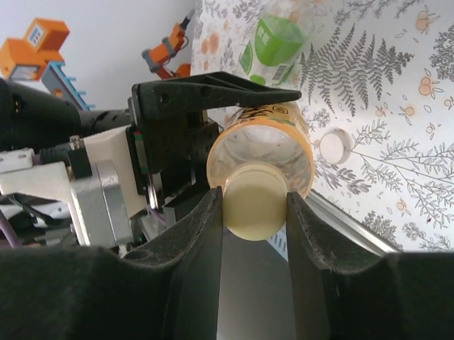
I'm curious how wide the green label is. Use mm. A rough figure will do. 58
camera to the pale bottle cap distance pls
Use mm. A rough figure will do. 138
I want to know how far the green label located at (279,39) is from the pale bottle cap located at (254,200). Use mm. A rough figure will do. 293
